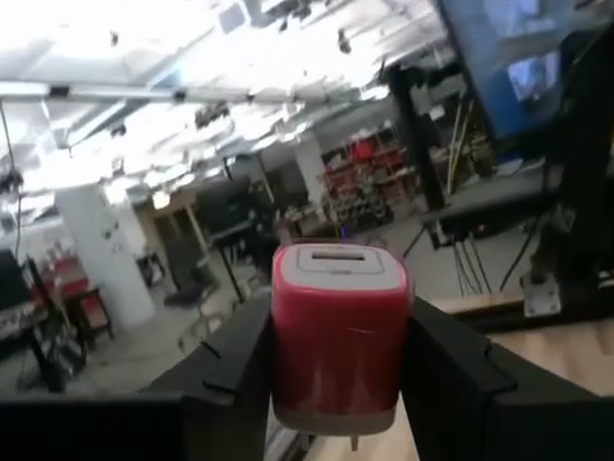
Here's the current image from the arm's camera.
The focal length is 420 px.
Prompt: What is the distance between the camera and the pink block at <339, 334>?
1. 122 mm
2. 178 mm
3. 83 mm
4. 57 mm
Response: 3. 83 mm

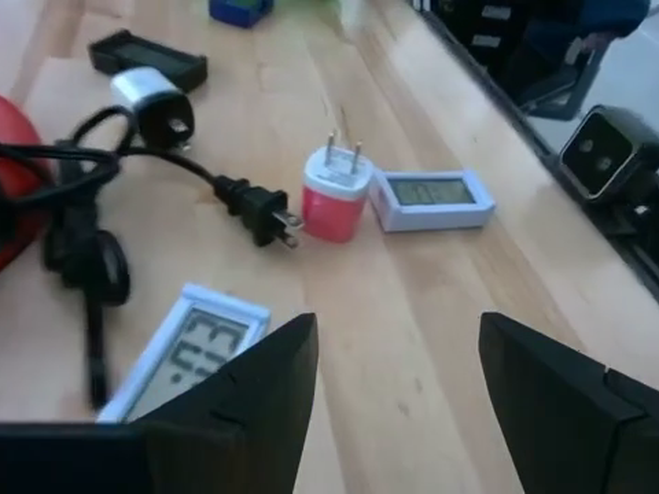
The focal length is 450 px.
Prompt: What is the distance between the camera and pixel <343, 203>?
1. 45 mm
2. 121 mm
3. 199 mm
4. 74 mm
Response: 3. 199 mm

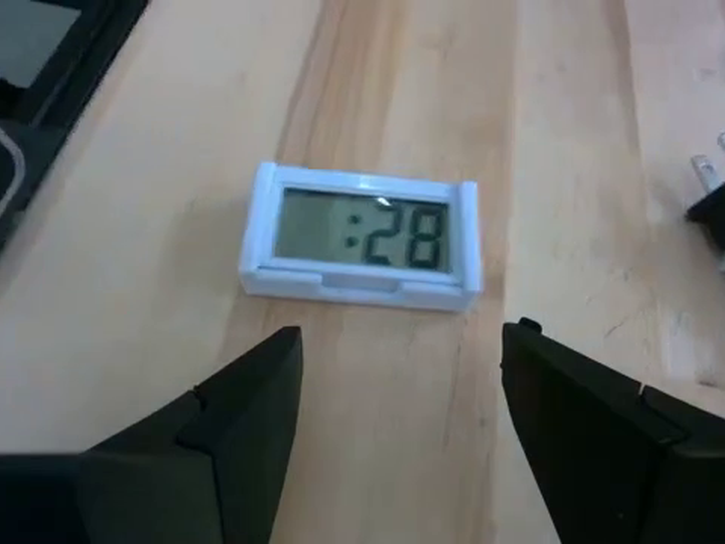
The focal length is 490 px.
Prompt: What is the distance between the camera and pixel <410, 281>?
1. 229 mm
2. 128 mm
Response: 2. 128 mm

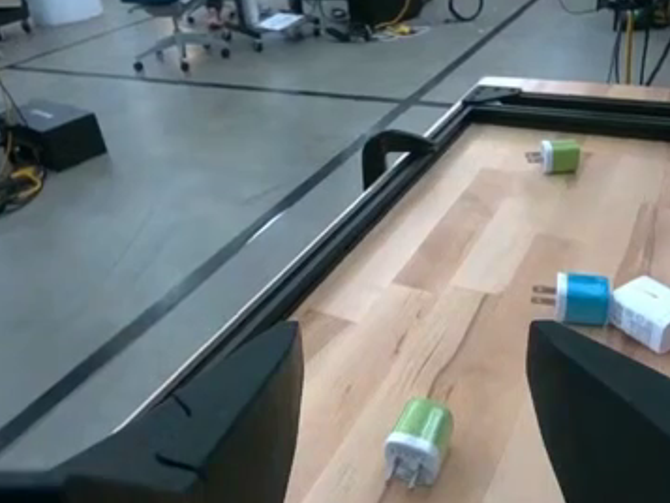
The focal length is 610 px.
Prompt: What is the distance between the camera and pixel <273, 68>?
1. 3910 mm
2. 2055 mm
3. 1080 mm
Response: 1. 3910 mm

